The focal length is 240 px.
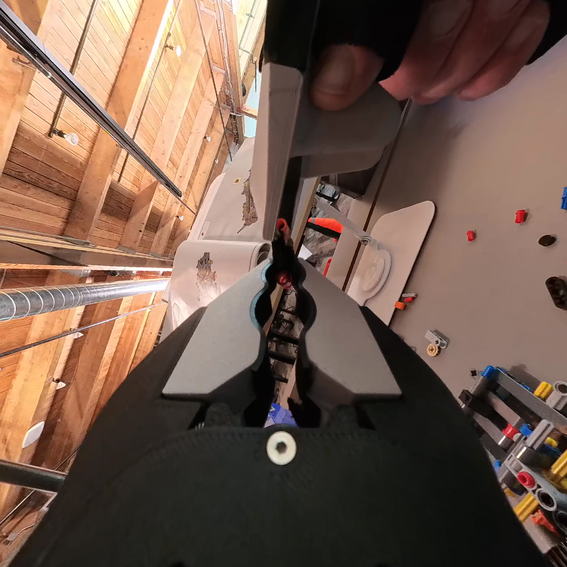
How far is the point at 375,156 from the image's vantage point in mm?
135

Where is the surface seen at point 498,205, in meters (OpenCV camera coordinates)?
(0.199, -0.072, 0.220)

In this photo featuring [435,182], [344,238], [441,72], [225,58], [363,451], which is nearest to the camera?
[363,451]

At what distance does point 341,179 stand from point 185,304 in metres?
0.466

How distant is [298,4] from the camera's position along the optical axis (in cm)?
7.4

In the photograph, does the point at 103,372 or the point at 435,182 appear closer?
the point at 435,182

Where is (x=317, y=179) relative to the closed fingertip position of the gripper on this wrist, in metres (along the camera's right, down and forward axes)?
(0.049, -0.135, 0.195)

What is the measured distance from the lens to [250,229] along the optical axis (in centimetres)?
36.6

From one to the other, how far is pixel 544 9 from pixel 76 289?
3.395 metres

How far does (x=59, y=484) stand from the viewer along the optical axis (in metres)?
0.723

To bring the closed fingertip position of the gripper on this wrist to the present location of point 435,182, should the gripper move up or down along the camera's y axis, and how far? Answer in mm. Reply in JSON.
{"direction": "up", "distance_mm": 123}

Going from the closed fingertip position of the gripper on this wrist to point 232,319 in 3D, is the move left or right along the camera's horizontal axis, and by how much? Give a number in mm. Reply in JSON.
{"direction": "left", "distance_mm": 19}

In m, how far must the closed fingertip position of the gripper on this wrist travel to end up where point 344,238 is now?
0.527

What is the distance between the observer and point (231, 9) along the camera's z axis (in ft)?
13.407

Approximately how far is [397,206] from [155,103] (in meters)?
5.107

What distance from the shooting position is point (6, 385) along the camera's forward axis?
9.860 ft

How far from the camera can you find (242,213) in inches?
15.44

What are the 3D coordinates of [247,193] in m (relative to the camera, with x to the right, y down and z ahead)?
(-0.060, -0.151, 0.401)

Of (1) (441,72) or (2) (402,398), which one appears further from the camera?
(1) (441,72)

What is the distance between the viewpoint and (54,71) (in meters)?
1.948

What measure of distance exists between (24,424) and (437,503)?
16.189 ft

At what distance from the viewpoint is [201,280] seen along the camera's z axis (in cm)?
36.3

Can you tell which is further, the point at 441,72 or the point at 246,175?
the point at 246,175

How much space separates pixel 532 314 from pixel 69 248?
11.403 ft

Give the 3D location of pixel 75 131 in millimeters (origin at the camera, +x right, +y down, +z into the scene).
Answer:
(-2410, -1764, 2756)

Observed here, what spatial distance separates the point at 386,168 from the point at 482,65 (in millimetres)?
463

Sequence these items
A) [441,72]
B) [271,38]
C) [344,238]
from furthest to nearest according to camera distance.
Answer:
[344,238] > [441,72] > [271,38]
